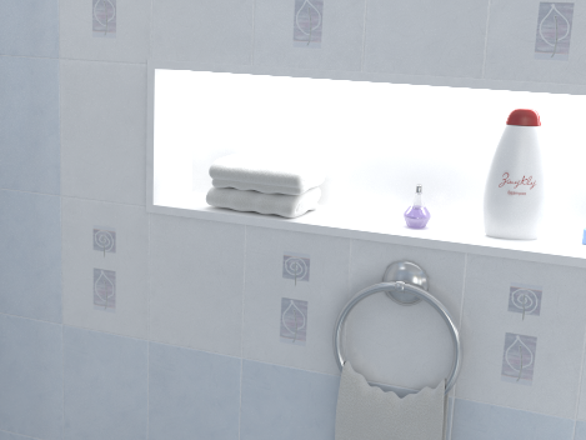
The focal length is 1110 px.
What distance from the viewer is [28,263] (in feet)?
9.15

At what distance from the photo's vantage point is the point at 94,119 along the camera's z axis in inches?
104

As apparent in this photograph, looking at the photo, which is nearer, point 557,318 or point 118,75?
point 557,318

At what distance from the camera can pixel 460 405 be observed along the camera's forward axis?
7.92 ft

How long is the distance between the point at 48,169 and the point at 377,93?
82 centimetres

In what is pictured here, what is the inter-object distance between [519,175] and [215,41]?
0.72 metres

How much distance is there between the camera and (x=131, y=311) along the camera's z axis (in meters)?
2.69

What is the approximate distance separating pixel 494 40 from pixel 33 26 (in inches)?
43.3

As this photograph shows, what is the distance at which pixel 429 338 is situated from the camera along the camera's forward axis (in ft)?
7.92

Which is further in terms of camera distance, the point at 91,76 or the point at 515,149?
the point at 91,76

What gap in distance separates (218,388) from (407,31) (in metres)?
0.94

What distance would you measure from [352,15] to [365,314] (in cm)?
64

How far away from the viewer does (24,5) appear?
8.72 ft

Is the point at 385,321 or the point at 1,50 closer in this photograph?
the point at 385,321

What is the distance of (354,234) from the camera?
2.43 m

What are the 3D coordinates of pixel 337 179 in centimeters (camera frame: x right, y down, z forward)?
(10, -9, 264)

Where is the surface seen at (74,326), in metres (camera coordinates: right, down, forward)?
(-0.55, 0.27, 2.77)

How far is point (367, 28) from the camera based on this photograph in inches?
92.5

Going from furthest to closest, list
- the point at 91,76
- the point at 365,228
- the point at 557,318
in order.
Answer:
the point at 91,76 → the point at 365,228 → the point at 557,318

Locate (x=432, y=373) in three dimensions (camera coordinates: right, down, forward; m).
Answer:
(0.30, 0.33, 2.43)

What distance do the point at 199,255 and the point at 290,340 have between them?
293 millimetres

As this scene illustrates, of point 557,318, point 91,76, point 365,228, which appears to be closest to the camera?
point 557,318

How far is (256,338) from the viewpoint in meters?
2.57
